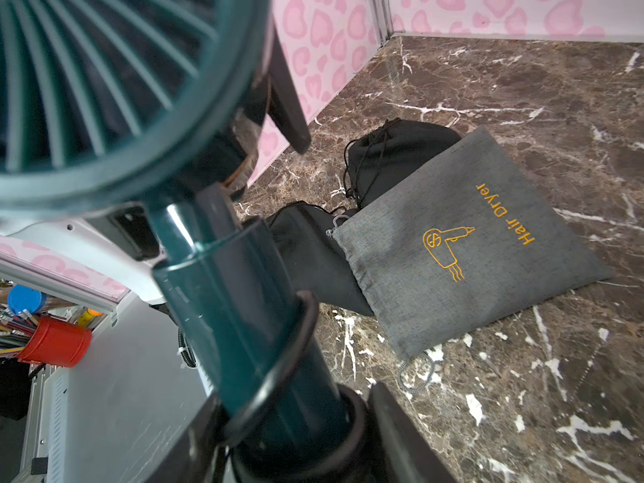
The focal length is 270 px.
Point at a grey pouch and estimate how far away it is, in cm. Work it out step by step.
Location: (460, 248)
Opposite edges: (375, 314), (544, 201)
Apparent size = sqrt((544 - 375)^2 + (314 - 201)^2) = 203 px
Actual size: about 24.0 cm
Distance from the camera = focal length * actual size / apparent size = 270 * 24.0 / 203 = 31.9 cm
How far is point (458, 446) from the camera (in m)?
0.287
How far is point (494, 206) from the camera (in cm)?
34.4
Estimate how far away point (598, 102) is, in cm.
38.9
